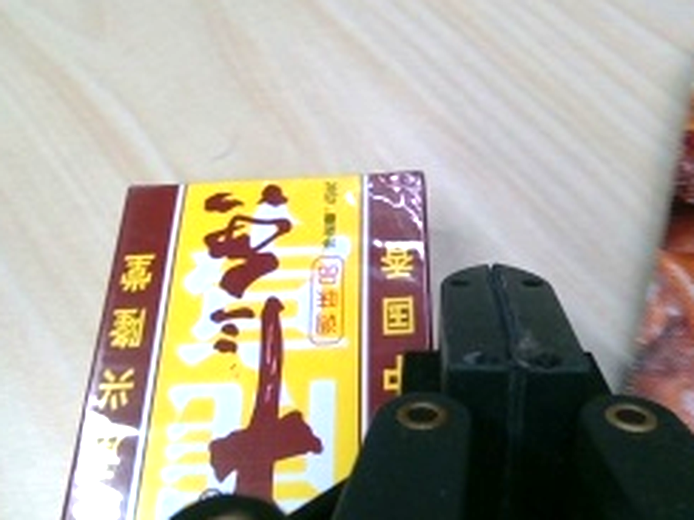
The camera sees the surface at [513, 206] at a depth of 14.1cm.
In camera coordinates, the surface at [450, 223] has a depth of 14.2cm.
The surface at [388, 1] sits 17.7cm from the camera.
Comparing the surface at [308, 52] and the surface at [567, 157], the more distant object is the surface at [308, 52].
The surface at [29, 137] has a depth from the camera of 17.1cm.
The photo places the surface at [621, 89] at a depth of 15.2cm.
